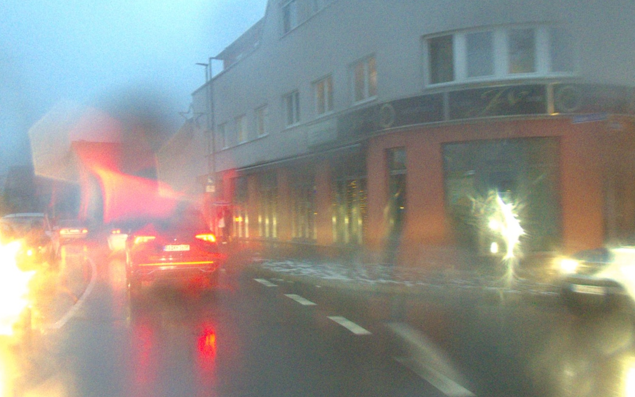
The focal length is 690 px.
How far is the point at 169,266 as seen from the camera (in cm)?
1286

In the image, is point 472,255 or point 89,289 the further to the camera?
point 472,255

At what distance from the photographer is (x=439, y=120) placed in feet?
61.4

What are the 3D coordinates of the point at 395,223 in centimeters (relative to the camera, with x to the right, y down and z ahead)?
(230, 72, 2041)

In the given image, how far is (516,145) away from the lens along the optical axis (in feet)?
59.7

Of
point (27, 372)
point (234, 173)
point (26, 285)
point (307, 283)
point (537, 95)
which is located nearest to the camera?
point (27, 372)

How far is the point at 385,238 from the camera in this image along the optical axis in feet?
67.0

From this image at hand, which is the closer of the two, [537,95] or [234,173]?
[537,95]

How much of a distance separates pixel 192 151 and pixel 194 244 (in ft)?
124

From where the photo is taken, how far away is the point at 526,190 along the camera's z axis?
1812 cm

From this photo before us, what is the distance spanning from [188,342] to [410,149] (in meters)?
9.03

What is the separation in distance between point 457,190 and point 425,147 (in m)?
1.42

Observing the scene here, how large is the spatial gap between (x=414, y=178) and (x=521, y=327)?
15.5ft

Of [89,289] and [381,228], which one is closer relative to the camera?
[89,289]

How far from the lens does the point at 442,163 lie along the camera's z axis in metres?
18.8

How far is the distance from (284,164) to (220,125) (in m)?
9.95

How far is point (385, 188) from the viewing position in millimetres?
20348

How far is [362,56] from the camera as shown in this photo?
70.2ft

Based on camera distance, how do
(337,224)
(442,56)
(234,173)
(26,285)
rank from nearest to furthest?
(26,285) → (442,56) → (337,224) → (234,173)

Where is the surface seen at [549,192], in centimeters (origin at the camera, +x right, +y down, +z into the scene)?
(628, -15, 1887)

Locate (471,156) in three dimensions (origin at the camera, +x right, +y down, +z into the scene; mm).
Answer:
(4114, -1079, 18521)

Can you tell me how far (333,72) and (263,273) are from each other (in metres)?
8.92

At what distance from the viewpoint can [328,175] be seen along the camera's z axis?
24.0 metres
